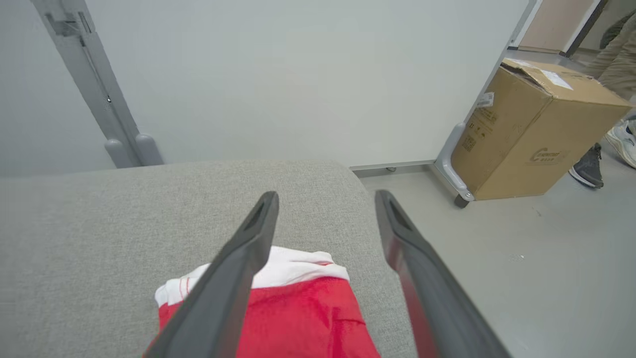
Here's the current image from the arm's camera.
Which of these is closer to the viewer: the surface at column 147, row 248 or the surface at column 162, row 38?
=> The surface at column 147, row 248
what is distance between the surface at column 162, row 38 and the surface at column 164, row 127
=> 207 millimeters
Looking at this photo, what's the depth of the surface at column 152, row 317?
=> 182 millimeters
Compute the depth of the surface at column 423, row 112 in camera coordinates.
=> 722 millimeters
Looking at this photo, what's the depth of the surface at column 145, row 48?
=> 459 millimeters
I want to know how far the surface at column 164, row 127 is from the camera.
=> 584 millimeters
